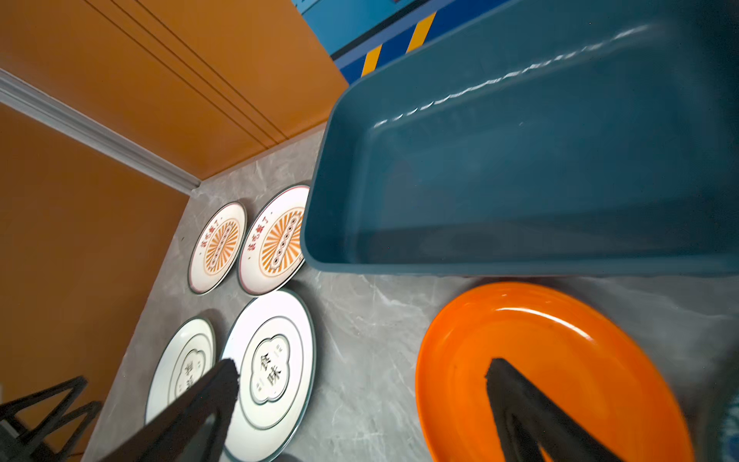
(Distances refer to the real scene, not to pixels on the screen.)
| direct distance the spot at (439, 373)–the spot at (76, 283) | 768 mm |
| distance camera to the spot at (275, 229) | 439 mm |
| the spot at (133, 121) camera range | 599 mm |
| the spot at (133, 121) distance from the spot at (529, 30) | 773 mm |
| Euclidean the spot at (521, 302)–the spot at (516, 371) | 143 mm |
